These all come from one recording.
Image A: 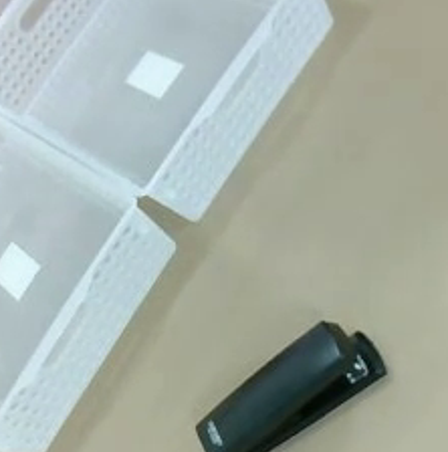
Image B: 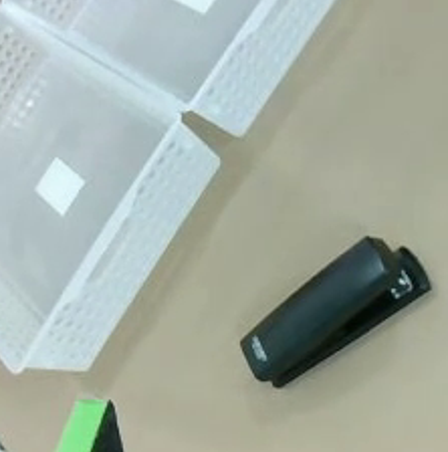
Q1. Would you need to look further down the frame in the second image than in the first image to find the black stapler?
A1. no

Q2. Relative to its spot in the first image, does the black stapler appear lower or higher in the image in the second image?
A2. higher

